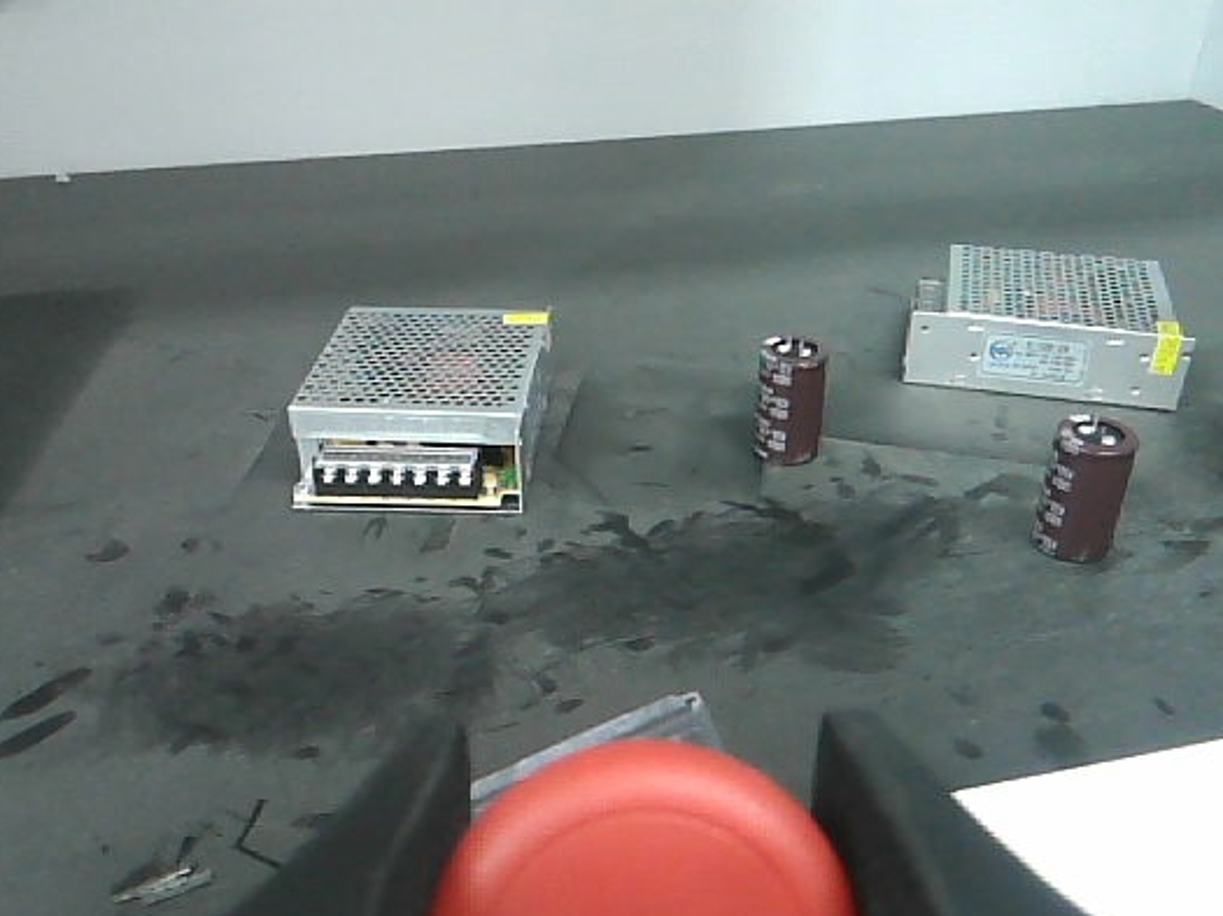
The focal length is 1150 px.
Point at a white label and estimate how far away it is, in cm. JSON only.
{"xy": [1012, 357], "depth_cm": 56.6}
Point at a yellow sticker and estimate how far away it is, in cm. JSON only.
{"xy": [1168, 348], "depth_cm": 54.4}
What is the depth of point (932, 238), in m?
0.762
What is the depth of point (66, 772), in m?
0.360
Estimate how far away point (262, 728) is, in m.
0.377
